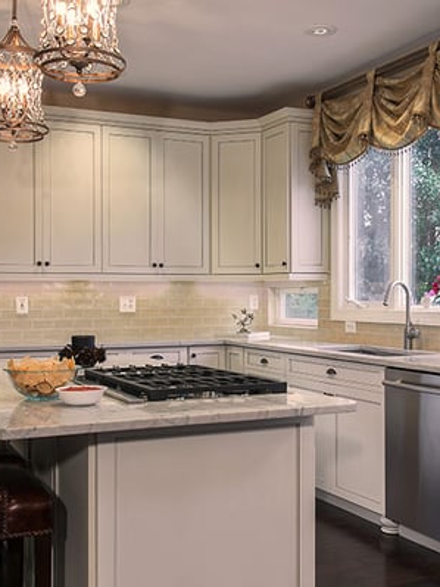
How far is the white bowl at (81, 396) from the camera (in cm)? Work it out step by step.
Endpoints: (56, 391), (105, 391)
True size ≈ 15.5 cm
Apparent size = 105 − 56 = 49 px
Focal length ≈ 770 px
Distance = focal length × true size ÷ apparent size = 770 × 15.5 ÷ 49 = 243.6 cm
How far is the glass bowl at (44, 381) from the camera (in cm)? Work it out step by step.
Endpoints: (5, 370), (75, 372)
True size ≈ 23.7 cm
Apparent size = √((75 − 5)² + (372 − 370)²) = 70 px
Distance = focal length × true size ÷ apparent size = 770 × 23.7 ÷ 70 = 260.7 cm
